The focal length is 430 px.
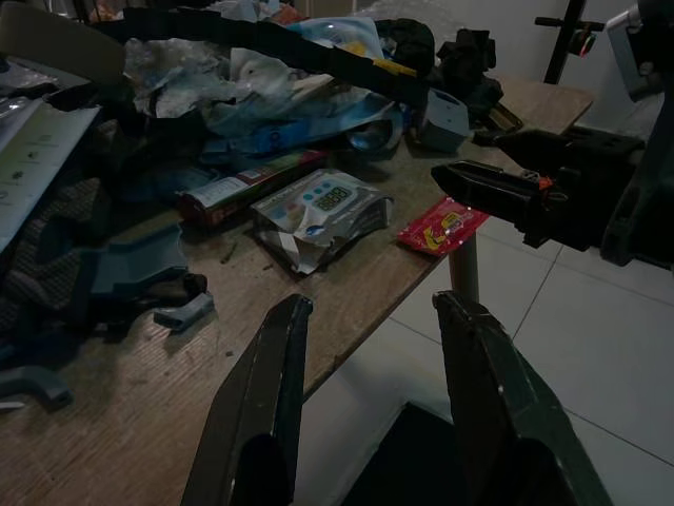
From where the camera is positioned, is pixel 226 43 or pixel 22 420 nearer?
pixel 22 420

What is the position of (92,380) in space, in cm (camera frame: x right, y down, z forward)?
(-13.1, 6.9, 22.5)

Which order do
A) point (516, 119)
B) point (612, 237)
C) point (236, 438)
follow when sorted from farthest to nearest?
1. point (516, 119)
2. point (612, 237)
3. point (236, 438)

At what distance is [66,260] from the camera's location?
0.229 m

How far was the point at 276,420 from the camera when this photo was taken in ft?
0.224

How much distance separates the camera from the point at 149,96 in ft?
1.079

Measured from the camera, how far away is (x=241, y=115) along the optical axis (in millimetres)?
385

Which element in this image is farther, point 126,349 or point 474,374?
point 126,349

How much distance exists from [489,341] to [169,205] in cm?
32.5

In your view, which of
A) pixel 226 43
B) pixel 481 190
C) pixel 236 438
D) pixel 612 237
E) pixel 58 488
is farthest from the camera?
pixel 226 43

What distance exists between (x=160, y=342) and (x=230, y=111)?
0.709 ft

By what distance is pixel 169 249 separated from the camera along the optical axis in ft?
0.979

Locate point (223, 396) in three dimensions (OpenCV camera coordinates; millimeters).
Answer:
(-21, 26, 76)

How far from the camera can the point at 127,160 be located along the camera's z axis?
30.4 cm

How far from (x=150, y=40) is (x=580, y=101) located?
54.9cm

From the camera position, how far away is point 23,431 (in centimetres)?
20.1

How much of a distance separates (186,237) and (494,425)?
292mm

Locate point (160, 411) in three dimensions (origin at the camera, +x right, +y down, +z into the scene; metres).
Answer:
(-0.090, 0.080, 0.212)

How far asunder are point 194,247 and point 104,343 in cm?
9.4

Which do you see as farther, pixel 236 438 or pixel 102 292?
pixel 102 292

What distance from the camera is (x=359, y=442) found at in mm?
997

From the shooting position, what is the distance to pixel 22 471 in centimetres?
18.7

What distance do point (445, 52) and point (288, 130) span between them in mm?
263
